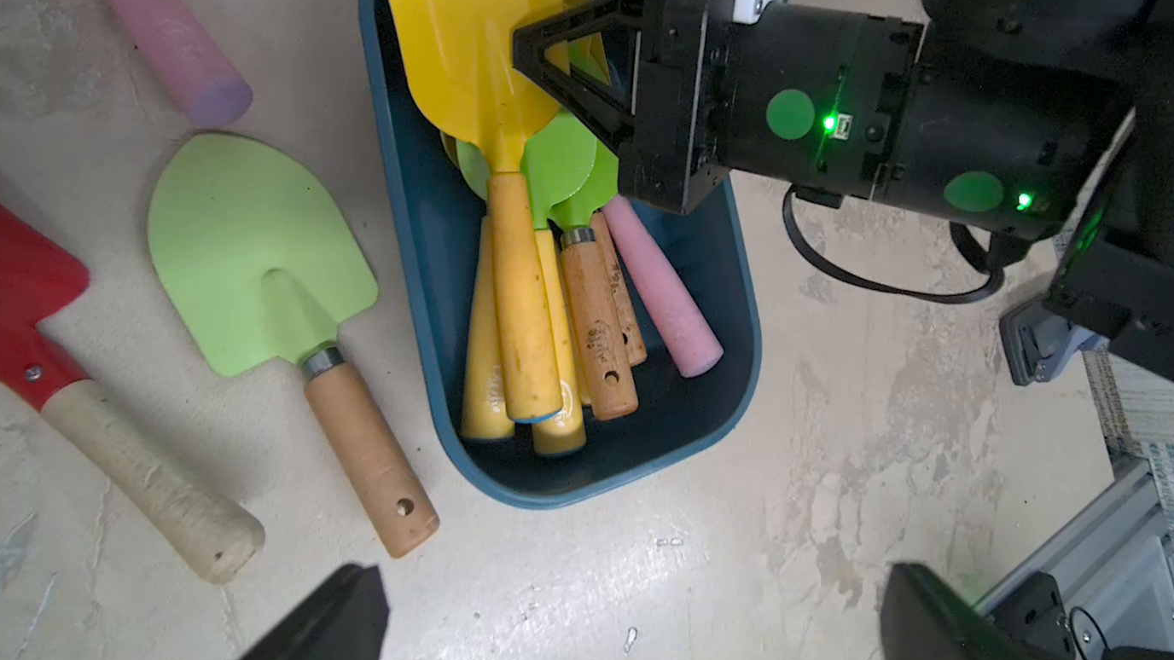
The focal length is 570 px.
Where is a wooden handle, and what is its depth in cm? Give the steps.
Location: (217, 535)
Endpoints: (60, 389), (244, 563)
Apparent size = √((244 − 60)² + (563 − 389)²) = 253 px
Real size ≈ 8.9 cm
Distance from the camera = focal length × real size / apparent size = 570 × 8.9 / 253 = 20.1 cm
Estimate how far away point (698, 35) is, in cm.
16.7
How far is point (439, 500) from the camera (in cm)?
27.4
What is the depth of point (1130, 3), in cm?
11.7
